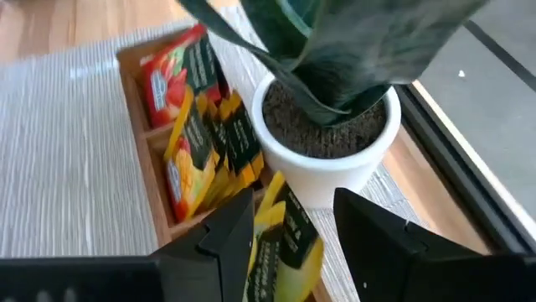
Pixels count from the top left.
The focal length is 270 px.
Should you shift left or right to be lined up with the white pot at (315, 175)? The white pot at (315, 175)? right.
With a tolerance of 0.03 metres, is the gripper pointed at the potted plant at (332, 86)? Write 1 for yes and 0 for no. 0
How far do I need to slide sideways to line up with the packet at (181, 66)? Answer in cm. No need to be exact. About 8 centimetres left.
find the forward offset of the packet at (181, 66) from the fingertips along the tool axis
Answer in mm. 124 millimetres along the approach axis.
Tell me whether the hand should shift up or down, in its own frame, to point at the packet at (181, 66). For pointing at the packet at (181, 66), the required vertical shift in the gripper's frame is up.
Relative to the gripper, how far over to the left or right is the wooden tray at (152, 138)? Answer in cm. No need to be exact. Roughly 10 centimetres left for the wooden tray at (152, 138).
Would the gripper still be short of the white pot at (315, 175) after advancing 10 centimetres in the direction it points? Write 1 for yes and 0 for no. 0
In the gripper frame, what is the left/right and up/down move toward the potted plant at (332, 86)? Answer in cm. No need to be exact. The alignment correction needed for the potted plant at (332, 86) in gripper coordinates is 1 centimetre right and 4 centimetres up.
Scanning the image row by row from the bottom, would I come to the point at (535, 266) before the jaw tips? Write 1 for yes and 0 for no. 1.
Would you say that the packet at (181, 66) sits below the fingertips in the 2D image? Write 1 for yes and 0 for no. 0.
